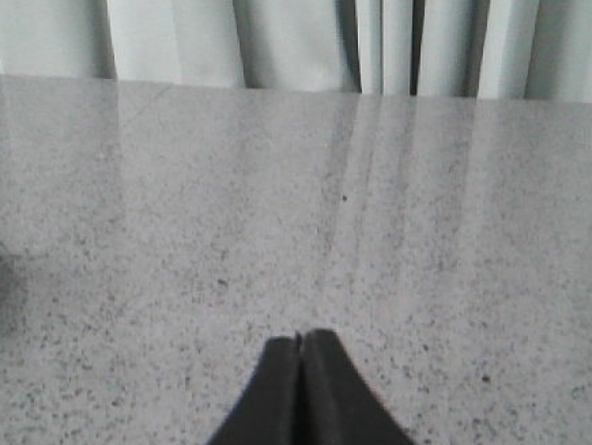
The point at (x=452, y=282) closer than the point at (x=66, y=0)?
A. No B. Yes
B. Yes
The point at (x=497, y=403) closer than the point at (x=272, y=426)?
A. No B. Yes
A. No
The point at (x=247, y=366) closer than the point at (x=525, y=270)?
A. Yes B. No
A. Yes
